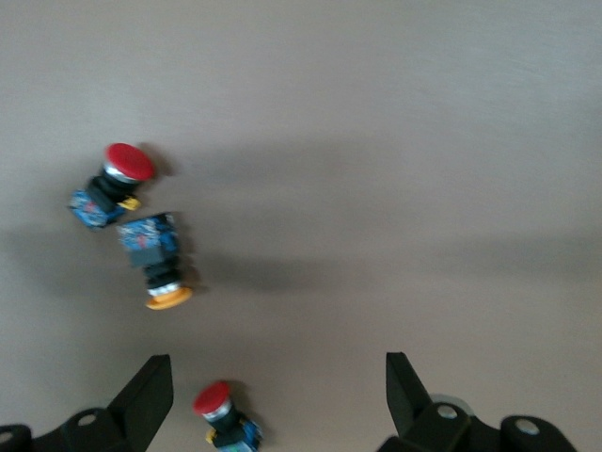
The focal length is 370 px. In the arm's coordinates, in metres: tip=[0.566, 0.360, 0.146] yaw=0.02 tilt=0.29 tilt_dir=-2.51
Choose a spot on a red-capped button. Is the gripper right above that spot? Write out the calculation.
Red-capped button: pixel (126, 157)
Spot straight below the gripper: (330, 251)
Error right in the image ≈ -0.162 m
Error up in the image ≈ 0.078 m
Image right, in the arm's axes = (cos(yaw), sin(yaw)) = (cos(0.02), sin(0.02)) = (1.000, 0.020)
Image up, in the arm's axes = (-sin(yaw), cos(yaw)) = (-0.020, 1.000)
Move = error right · image right + error up · image up = -0.162 · (1.000, 0.020) + 0.078 · (-0.020, 1.000) = (-0.164, 0.075) m
New position = tip + move = (0.566, 0.360) + (-0.164, 0.075) = (0.402, 0.435) m
Length of the move = √((-0.164)² + 0.075²) = 0.180 m
Lined up (within 0.02 m)? 0.180 ≥ 0.02, so no
